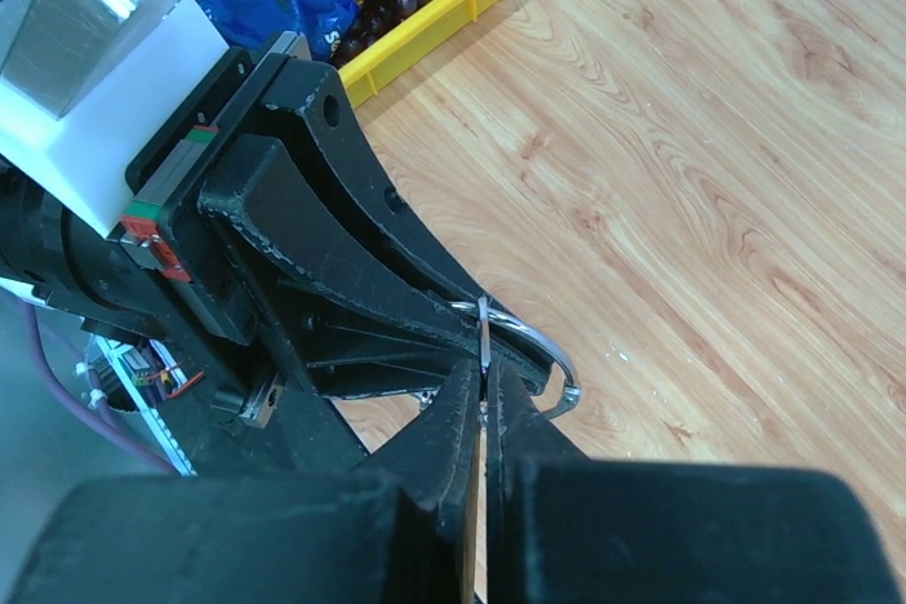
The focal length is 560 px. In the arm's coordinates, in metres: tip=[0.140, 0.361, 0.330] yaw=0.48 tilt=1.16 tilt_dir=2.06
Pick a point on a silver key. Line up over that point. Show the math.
Silver key: pixel (484, 338)
Going straight down, the gripper lands at: (492, 437)
Gap right in the image ≈ 0.006 m
Gap up in the image ≈ 0.013 m
Image right, in the arm's axes = (cos(yaw), sin(yaw)) = (cos(0.48), sin(0.48)) = (0.887, 0.462)
Image up, in the arm's axes = (-sin(yaw), cos(yaw)) = (-0.462, 0.887)
Move = gap right × image right + gap up × image up = 0.006 × (0.887, 0.462) + 0.013 × (-0.462, 0.887) = (-0.001, 0.014) m
New position = tip + move = (0.140, 0.361) + (-0.001, 0.014) = (0.139, 0.375) m
Distance to move = √((-0.001)² + 0.014²) = 0.014 m
Lined up to begin with (within 0.02 m)? 0.014 < 0.02, so yes
